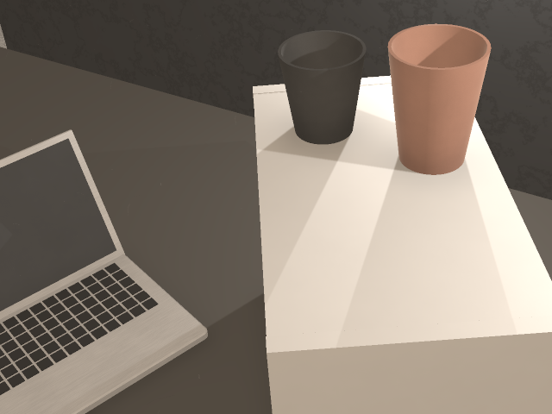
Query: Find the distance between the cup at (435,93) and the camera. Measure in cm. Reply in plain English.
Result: From the lens, the cup at (435,93) is about 69.2cm away.
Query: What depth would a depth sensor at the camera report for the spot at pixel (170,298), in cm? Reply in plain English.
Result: The distance from the camera to the spot at pixel (170,298) comes out to 107.0cm.
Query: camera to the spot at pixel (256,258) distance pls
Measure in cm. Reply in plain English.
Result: The range from the camera to the spot at pixel (256,258) is 114.3cm.
